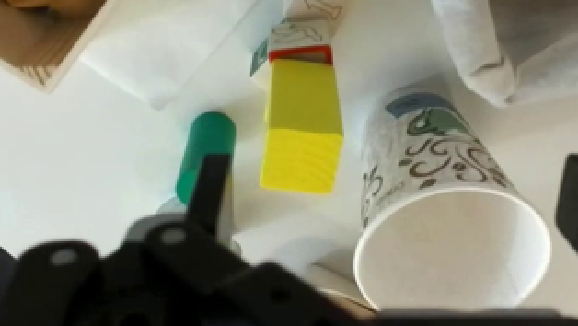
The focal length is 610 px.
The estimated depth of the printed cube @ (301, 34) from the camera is 288 mm.
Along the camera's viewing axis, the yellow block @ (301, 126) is 237 mm out.
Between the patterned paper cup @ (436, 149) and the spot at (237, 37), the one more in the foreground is the patterned paper cup @ (436, 149).
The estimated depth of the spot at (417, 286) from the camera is 321 mm.
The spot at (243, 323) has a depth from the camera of 90 mm.
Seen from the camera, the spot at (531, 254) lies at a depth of 291 mm.
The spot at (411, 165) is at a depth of 285 mm.
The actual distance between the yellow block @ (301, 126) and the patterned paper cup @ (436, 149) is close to 85 mm.
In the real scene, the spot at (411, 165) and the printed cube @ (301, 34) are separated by 80 mm, point to point.
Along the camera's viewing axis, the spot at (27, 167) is 392 mm out.
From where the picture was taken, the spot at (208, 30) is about 335 mm away.
